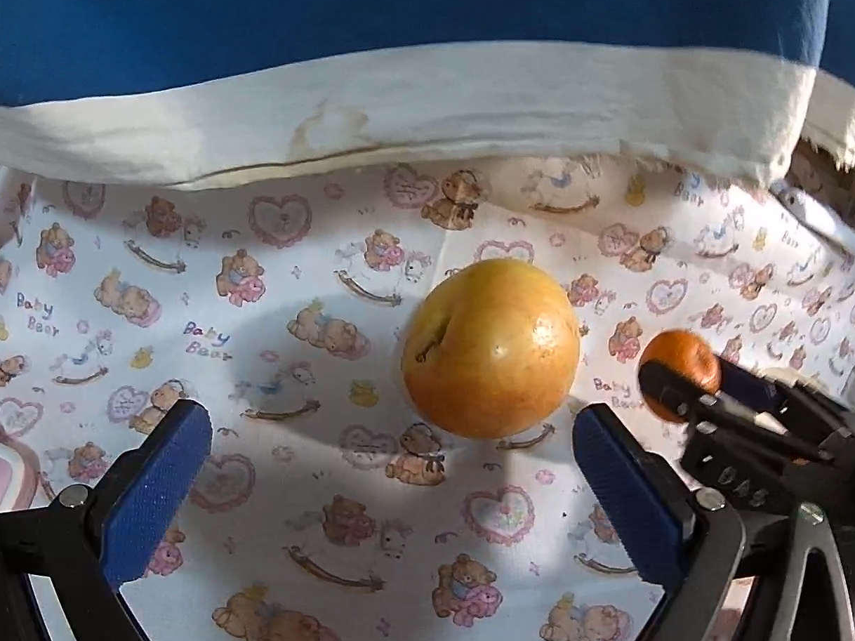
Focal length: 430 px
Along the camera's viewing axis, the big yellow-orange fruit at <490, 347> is 6.5 inches out.
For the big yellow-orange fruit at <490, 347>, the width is 3.3 inches.
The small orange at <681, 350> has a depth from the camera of 7.1 inches.
